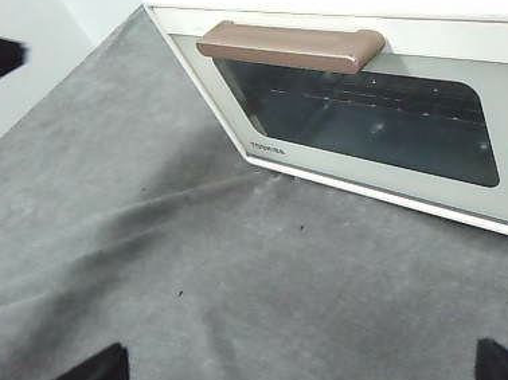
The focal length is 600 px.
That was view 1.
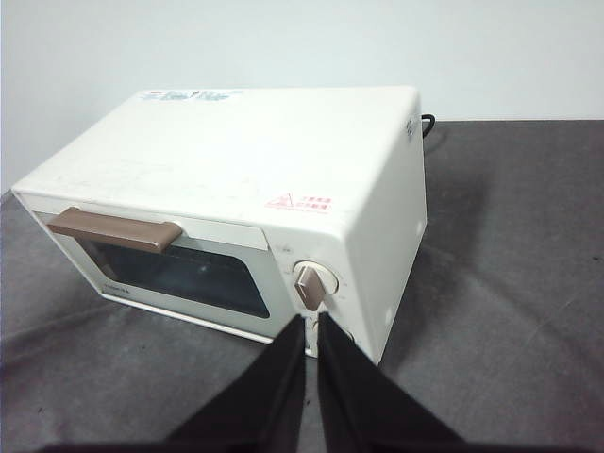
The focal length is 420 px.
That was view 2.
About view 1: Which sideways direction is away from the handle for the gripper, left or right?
left
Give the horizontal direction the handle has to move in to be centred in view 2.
right
